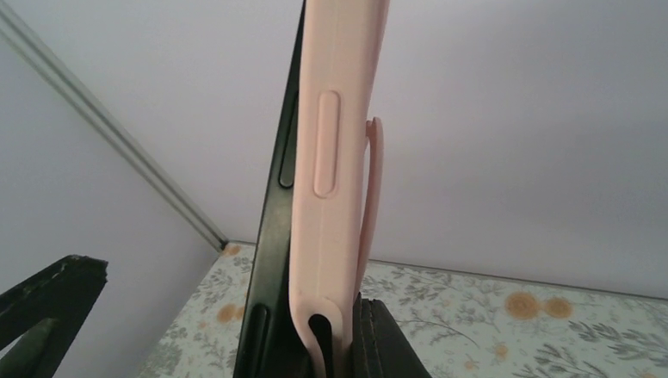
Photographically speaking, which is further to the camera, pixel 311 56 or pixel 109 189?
pixel 109 189

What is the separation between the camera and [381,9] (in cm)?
6.1

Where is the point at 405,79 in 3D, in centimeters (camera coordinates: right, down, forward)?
(6.7, -10.3, 34.8)

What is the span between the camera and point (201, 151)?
614mm

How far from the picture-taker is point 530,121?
1.063ft

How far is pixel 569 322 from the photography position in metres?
0.43

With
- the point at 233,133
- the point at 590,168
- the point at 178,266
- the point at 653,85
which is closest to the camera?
the point at 653,85

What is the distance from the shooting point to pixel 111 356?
2.263 ft

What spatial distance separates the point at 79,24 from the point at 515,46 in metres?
0.55

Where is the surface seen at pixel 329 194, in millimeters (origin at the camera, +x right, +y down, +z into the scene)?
(-1, 1, 64)

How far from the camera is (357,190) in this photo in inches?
2.53

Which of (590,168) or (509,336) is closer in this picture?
(590,168)

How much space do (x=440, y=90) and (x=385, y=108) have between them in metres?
0.06

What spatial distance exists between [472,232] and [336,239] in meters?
0.44

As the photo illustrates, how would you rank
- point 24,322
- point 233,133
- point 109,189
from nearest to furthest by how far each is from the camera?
point 24,322
point 233,133
point 109,189

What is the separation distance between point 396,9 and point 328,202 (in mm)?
289

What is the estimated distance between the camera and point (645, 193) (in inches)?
12.83

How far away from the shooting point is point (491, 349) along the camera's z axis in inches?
17.62

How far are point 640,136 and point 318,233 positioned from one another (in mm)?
339

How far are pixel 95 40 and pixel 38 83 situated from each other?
0.17m

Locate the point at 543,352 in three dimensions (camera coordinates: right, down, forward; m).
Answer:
(0.242, 0.189, 0.421)

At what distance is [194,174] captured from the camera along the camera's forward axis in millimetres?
693

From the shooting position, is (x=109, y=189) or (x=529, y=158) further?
(x=109, y=189)
